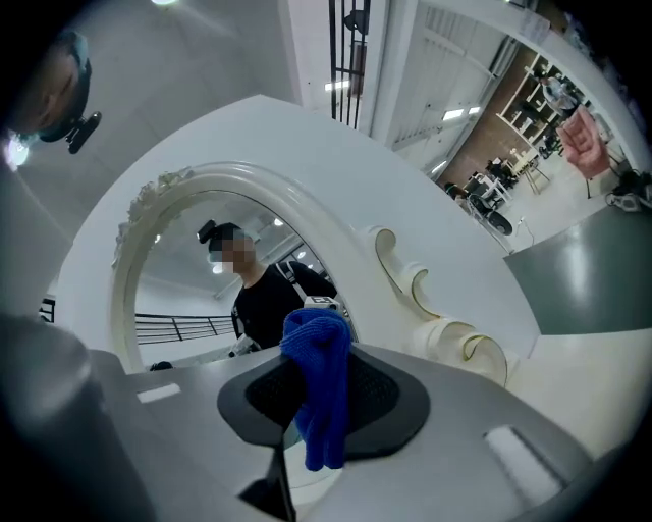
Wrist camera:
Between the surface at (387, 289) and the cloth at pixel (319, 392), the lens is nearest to the cloth at pixel (319, 392).
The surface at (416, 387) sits 5 cm from the camera.
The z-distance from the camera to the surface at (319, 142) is 28 cm.
